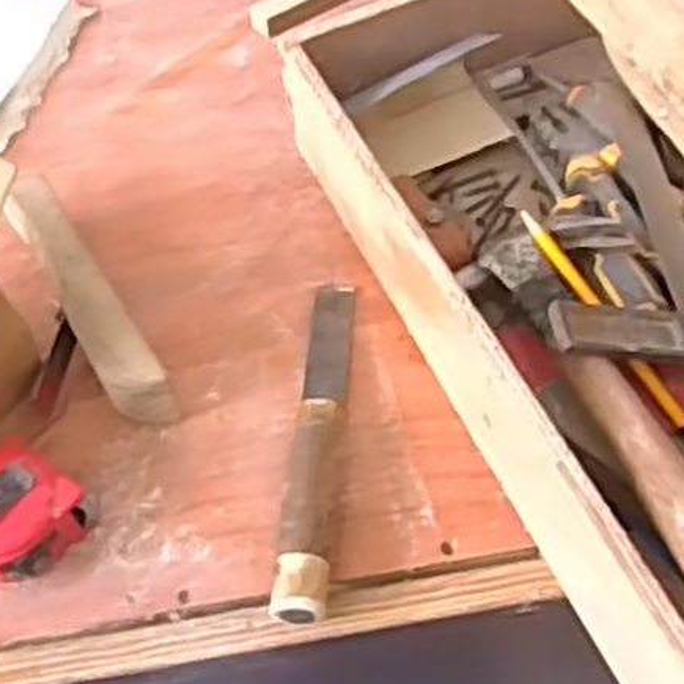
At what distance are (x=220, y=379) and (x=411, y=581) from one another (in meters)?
0.16

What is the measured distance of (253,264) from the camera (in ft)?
2.18

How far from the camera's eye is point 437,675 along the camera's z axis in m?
0.83

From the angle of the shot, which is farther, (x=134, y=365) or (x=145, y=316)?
(x=145, y=316)

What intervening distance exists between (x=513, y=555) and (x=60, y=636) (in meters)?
0.23

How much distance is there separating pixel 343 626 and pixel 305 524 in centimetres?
5.3

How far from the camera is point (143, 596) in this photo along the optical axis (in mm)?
555

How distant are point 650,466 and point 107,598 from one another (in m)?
0.27

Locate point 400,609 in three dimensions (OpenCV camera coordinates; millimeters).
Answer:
(29, 130, 539)

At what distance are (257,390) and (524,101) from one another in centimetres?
25.4

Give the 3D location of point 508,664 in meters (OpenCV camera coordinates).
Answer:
(0.125, 0.241, 0.831)

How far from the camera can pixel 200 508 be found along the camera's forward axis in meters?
0.57

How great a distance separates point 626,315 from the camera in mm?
540

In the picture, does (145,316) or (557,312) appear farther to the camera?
(145,316)

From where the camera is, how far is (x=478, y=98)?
0.69 m

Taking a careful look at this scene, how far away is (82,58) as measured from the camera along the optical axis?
0.77m

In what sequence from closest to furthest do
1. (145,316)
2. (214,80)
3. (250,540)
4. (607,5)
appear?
(607,5)
(250,540)
(145,316)
(214,80)

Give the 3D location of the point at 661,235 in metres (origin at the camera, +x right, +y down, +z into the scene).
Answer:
(0.174, -0.058, 0.589)

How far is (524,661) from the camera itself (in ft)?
2.72

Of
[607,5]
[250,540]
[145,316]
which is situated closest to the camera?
[607,5]

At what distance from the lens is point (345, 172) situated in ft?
2.00

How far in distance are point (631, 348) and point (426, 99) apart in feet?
0.82
